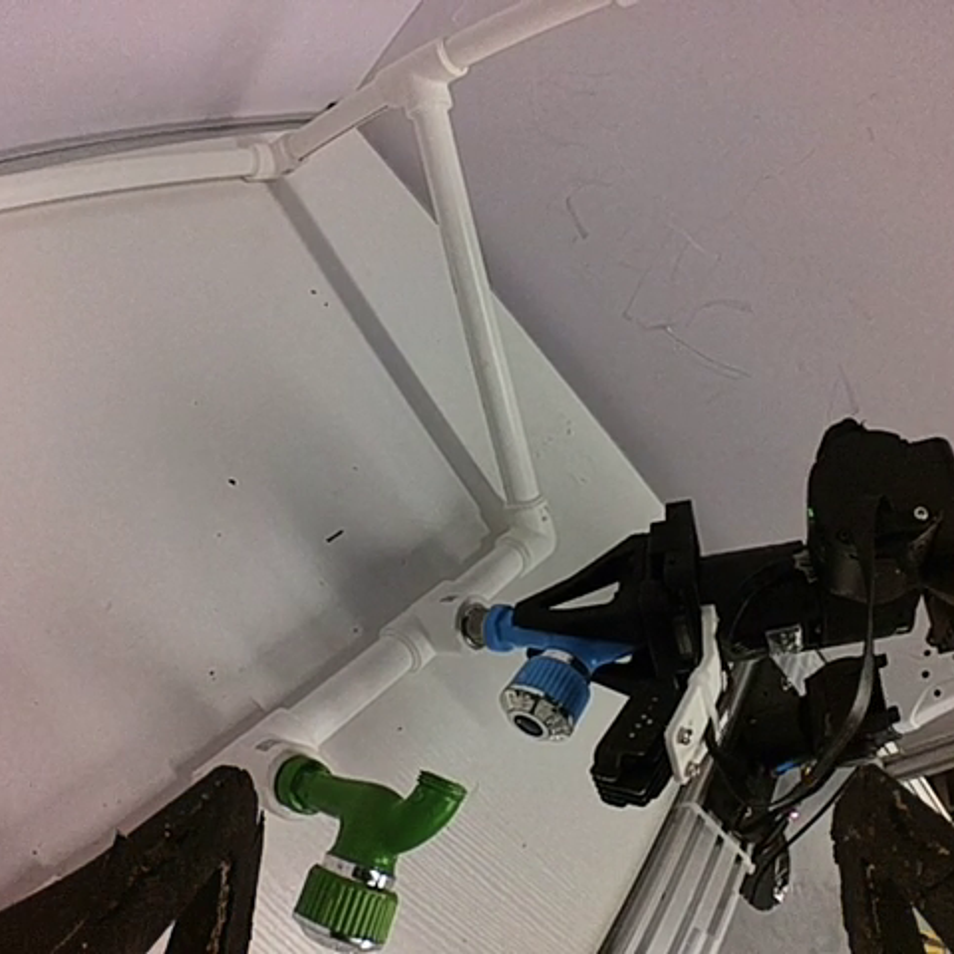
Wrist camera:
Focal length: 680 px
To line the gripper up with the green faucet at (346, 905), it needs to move 3 inches left.
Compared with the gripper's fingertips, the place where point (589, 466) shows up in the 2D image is higher.
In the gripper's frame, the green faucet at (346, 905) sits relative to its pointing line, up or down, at 6 inches down.
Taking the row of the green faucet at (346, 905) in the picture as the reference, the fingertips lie above it.
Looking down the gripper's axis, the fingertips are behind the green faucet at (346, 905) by 2 inches.
